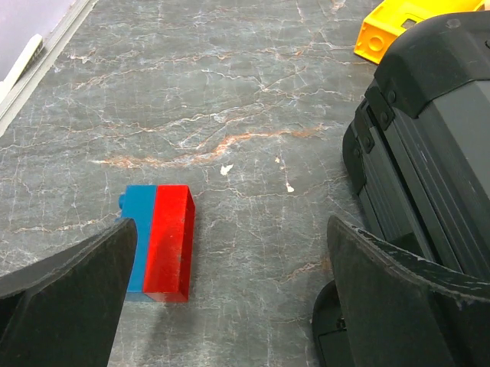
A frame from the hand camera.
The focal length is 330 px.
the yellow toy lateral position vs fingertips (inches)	right: 6.1
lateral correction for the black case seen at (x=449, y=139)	right
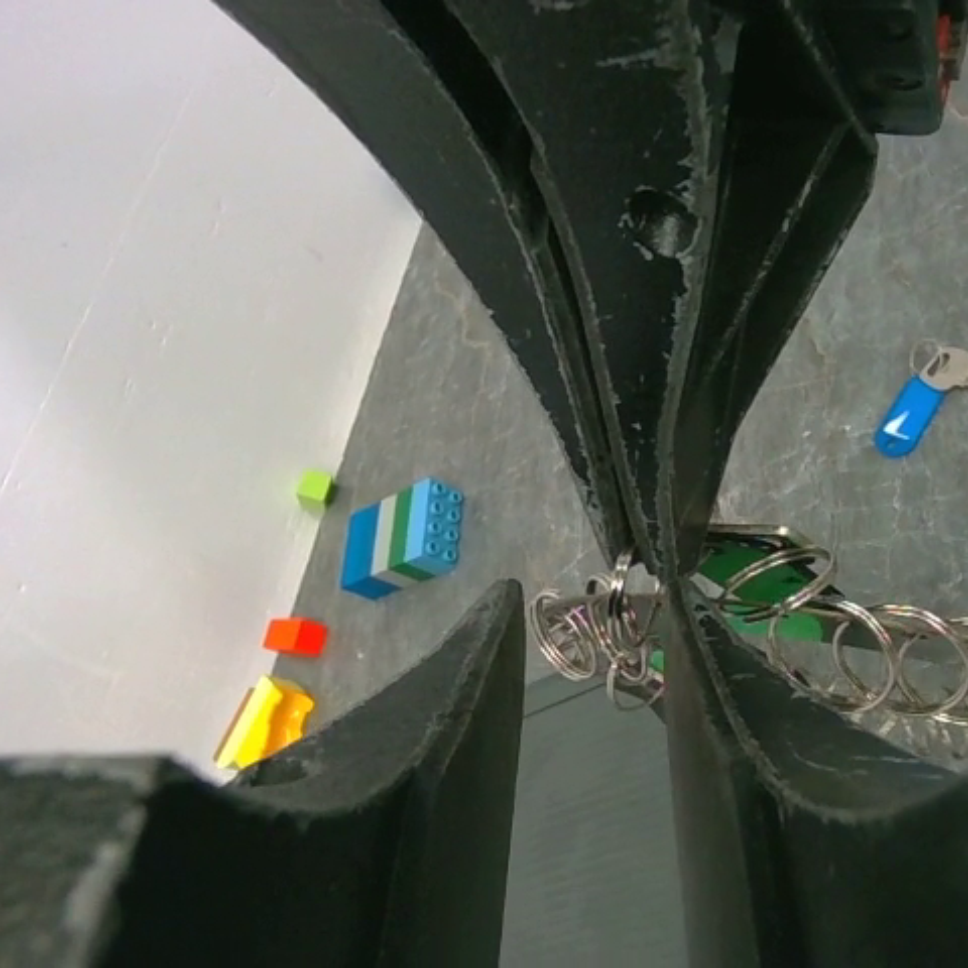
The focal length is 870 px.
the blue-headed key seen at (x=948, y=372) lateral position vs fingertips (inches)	right: 7.0
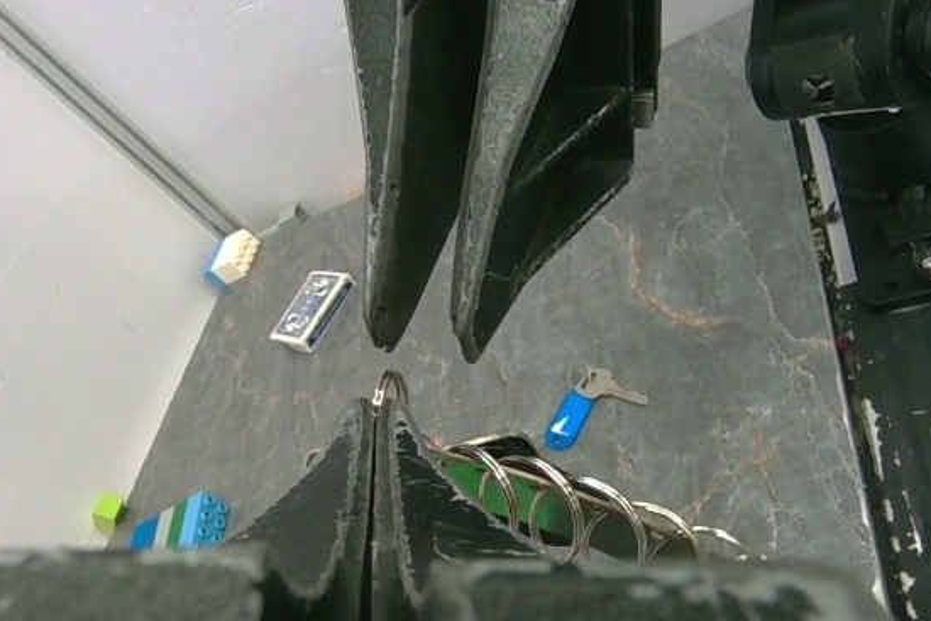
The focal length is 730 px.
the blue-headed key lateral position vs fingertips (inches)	right: 5.7
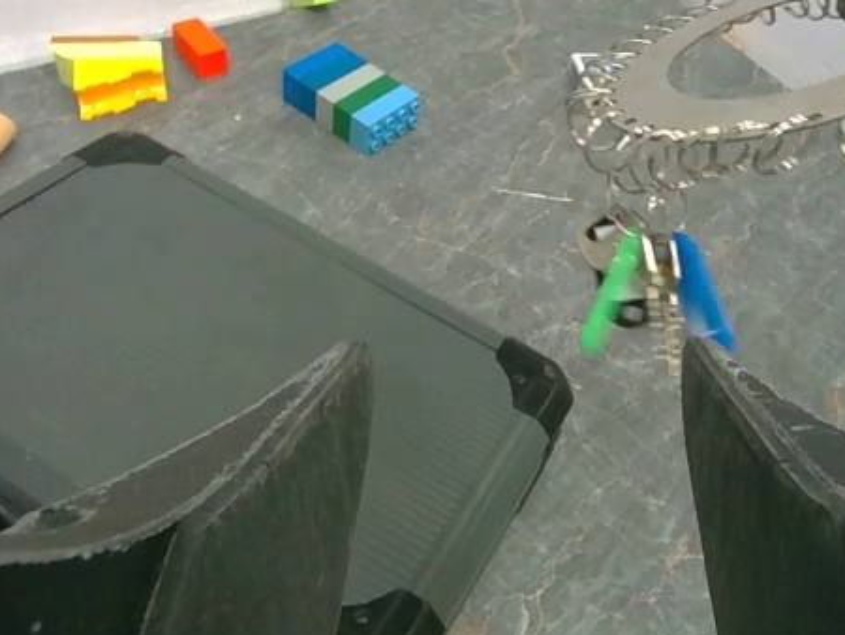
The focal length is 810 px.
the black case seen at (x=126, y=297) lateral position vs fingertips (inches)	left: 8.1
